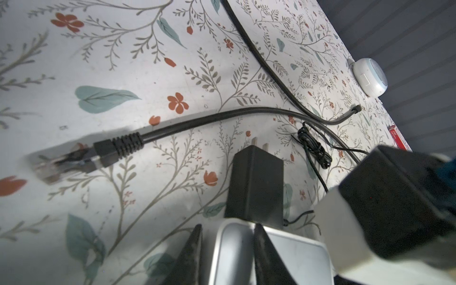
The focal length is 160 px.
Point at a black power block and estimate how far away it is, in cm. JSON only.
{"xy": [255, 192], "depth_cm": 10.4}
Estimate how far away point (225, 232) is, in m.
0.086
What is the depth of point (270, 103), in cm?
19.1
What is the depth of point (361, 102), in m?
0.384
